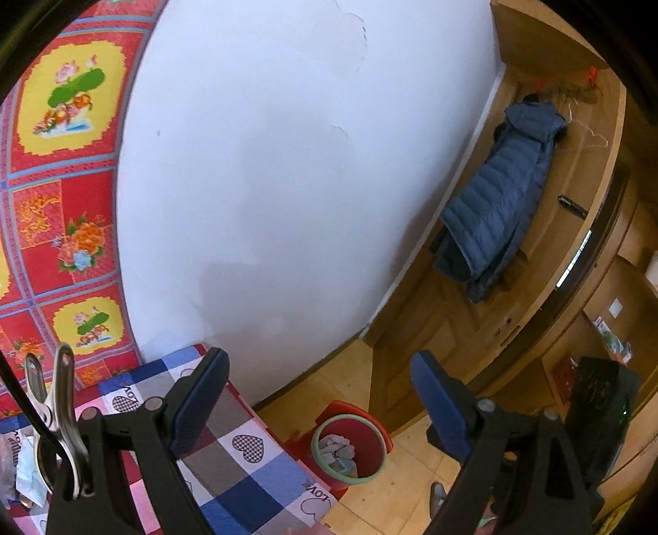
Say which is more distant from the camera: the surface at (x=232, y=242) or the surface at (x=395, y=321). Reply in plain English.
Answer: Of the two, the surface at (x=232, y=242) and the surface at (x=395, y=321), the farther is the surface at (x=395, y=321).
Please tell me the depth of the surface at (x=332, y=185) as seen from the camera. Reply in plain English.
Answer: Measured from the camera, the surface at (x=332, y=185) is 19.7 inches away.
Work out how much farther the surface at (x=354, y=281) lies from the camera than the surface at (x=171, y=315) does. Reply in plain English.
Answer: The depth gap between the surface at (x=171, y=315) and the farther surface at (x=354, y=281) is 23.9 inches.
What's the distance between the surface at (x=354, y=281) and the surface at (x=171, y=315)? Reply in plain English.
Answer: The vector from the surface at (x=354, y=281) to the surface at (x=171, y=315) has a length of 27.9 inches.
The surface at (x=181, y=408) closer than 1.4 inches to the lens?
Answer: no
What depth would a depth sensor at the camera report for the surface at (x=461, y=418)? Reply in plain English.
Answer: The surface at (x=461, y=418) is at a depth of 2.6 inches.
